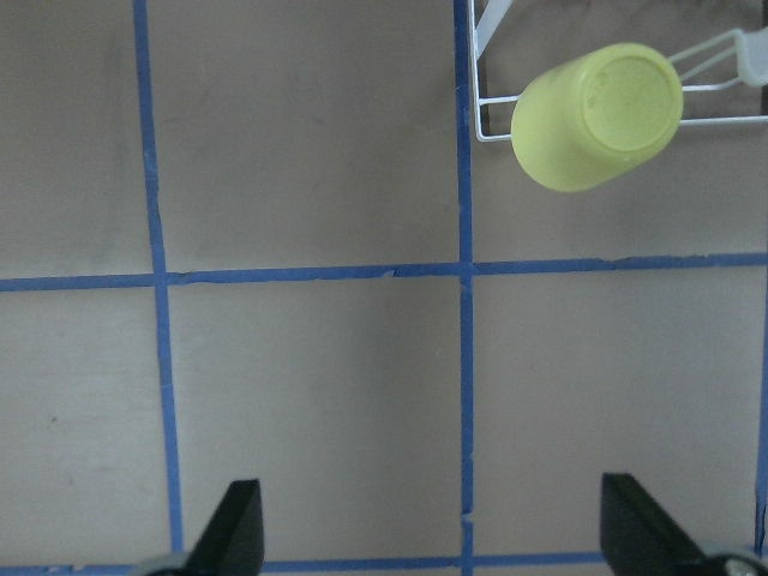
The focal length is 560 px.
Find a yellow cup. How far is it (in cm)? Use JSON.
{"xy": [598, 114], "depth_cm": 26.5}
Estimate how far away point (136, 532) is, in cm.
45.7
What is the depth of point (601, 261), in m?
0.429
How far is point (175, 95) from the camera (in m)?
0.418
